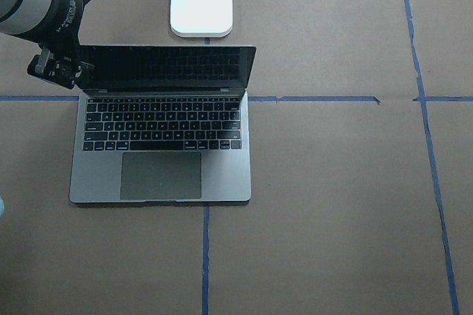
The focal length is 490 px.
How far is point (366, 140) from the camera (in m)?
0.87
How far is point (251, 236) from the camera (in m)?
0.81
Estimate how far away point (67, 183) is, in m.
0.83
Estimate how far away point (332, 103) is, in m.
0.90
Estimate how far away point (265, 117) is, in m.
0.89
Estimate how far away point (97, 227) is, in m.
0.81
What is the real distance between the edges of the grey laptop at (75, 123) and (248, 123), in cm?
31.0
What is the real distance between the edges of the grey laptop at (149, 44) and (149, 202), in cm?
29.5
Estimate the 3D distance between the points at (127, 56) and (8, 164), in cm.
28.4
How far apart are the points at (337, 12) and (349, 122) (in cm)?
24.3
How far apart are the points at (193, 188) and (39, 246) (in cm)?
26.9
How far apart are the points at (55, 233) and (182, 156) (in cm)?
24.7
